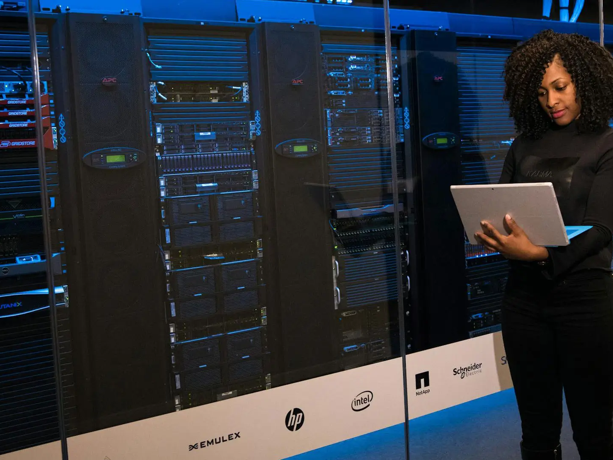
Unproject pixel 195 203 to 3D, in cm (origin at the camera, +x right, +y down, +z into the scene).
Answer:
(-38, -9, 208)

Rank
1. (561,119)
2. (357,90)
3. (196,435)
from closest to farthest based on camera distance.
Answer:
(561,119), (196,435), (357,90)

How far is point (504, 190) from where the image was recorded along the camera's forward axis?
4.55ft

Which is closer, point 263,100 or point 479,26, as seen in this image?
point 263,100

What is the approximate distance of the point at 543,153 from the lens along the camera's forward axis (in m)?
1.59

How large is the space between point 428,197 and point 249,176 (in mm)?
818

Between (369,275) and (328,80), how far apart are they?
2.58ft

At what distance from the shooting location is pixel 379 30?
7.76ft

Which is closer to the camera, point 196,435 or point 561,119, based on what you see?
point 561,119

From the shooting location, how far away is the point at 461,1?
259cm

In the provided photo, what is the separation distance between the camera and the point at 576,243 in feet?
4.71

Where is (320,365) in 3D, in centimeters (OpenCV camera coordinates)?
(5, 52, 230)

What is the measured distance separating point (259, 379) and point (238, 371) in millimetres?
91

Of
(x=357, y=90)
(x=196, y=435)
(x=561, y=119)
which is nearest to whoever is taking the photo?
(x=561, y=119)

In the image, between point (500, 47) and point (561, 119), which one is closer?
point (561, 119)

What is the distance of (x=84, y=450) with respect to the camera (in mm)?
1796

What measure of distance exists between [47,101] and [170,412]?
103cm

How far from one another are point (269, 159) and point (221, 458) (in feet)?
3.37

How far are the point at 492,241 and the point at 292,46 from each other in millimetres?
1134

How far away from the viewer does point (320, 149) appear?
2263mm

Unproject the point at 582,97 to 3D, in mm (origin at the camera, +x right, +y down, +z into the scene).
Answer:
(725, -348, 1549)

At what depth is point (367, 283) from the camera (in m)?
2.42

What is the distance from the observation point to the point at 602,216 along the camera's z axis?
1435 mm
